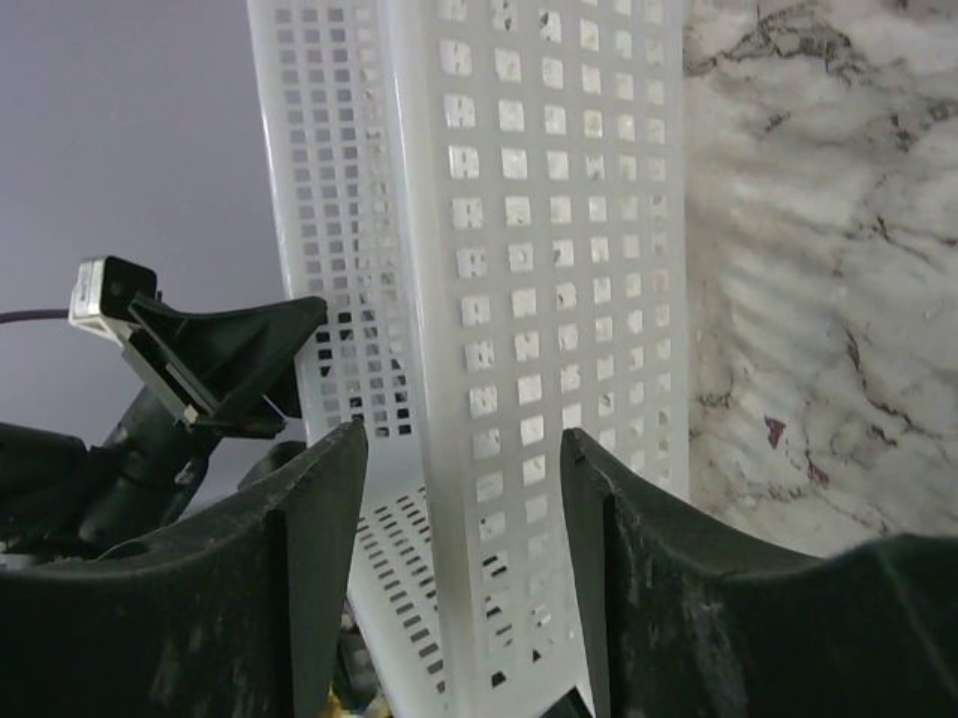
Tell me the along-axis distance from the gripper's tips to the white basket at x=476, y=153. around 4.3 cm
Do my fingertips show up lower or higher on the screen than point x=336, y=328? lower
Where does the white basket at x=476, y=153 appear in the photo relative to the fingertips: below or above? above
